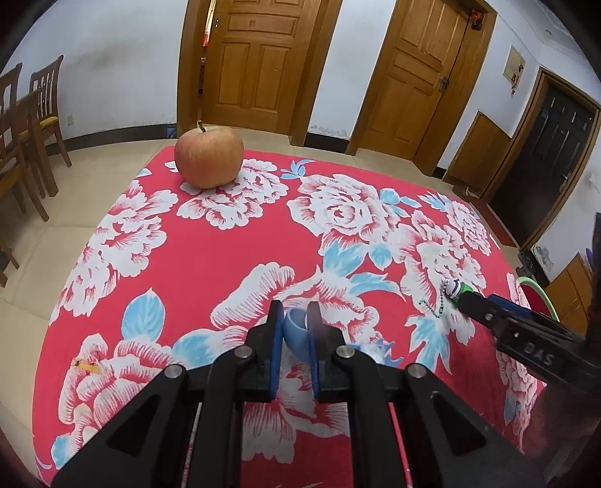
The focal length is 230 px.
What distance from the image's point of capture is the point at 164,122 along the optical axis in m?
1.33

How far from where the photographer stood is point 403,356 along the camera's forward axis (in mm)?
139

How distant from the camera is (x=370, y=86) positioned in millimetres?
1323

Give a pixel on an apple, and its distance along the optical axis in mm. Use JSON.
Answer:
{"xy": [209, 155], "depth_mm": 183}

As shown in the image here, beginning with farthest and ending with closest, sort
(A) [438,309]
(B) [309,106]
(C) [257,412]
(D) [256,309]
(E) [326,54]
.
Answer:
(B) [309,106] > (E) [326,54] > (A) [438,309] > (D) [256,309] > (C) [257,412]

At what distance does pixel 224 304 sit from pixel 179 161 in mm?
139

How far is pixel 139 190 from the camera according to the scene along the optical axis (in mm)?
199

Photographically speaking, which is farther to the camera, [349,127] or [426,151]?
[426,151]

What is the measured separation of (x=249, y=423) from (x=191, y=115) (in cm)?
188.8

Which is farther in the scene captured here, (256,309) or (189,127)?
(189,127)

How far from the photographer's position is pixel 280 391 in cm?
11.2

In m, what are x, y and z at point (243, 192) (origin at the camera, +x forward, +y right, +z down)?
(0.225, -0.055, -0.056)

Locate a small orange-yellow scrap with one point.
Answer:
(88, 366)

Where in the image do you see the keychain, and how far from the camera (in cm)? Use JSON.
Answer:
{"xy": [456, 289], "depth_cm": 17.6}

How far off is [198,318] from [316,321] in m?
0.08

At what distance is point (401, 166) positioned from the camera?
6.274 ft

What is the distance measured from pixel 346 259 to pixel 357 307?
0.148 ft

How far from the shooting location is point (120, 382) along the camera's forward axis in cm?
8.6

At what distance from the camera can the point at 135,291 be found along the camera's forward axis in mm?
129

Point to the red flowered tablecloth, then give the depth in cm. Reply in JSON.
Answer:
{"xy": [225, 258], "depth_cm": 16.7}

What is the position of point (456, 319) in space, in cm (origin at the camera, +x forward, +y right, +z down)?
(17.0, 14.7, 6.6)
